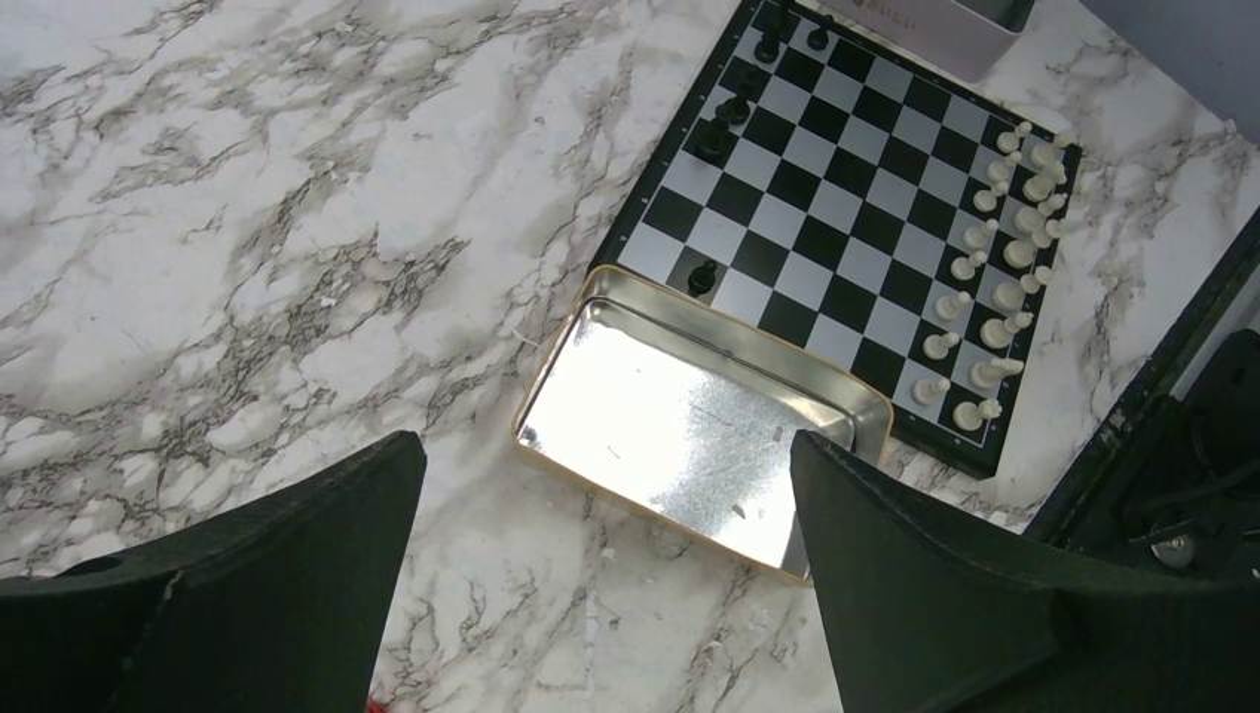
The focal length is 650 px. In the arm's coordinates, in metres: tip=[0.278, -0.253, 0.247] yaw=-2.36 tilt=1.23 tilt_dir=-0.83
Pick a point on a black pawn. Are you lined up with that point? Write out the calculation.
Black pawn: at (702, 278)
Where the gripper would land if it went straight down: (565, 539)
Offset right in the picture ≈ 0.078 m
Offset up in the picture ≈ 0.155 m
Picture right, in the arm's axes = (cos(yaw), sin(yaw)) = (cos(-2.36), sin(-2.36)) = (-0.710, -0.704)
Picture up, in the arm's axes = (-sin(yaw), cos(yaw)) = (0.704, -0.710)
Move = offset right * picture right + offset up * picture up = 0.078 * (-0.710, -0.704) + 0.155 * (0.704, -0.710) = (0.054, -0.165) m
Target = tip + move = (0.278, -0.253) + (0.054, -0.165) = (0.332, -0.418) m
Distance to move = sqrt(0.054^2 + (-0.165)^2) = 0.174 m
Lined up (within 0.02 m)? 0.174 >= 0.02, so no
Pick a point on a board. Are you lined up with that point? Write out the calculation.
Board: at (828, 211)
Where the gripper would land if it went straight down: (565, 539)
Offset right in the picture ≈ 0.168 m
Offset up in the picture ≈ 0.215 m
Picture right, in the arm's axes = (cos(yaw), sin(yaw)) = (cos(-2.36), sin(-2.36)) = (-0.710, -0.704)
Picture up, in the arm's axes = (-sin(yaw), cos(yaw)) = (0.704, -0.710)
Move = offset right * picture right + offset up * picture up = 0.168 * (-0.710, -0.704) + 0.215 * (0.704, -0.710) = (0.032, -0.271) m
Target = tip + move = (0.278, -0.253) + (0.032, -0.271) = (0.310, -0.524) m
Distance to move = sqrt(0.032^2 + (-0.271)^2) = 0.273 m
Lined up (within 0.02 m)? 0.273 >= 0.02, so no
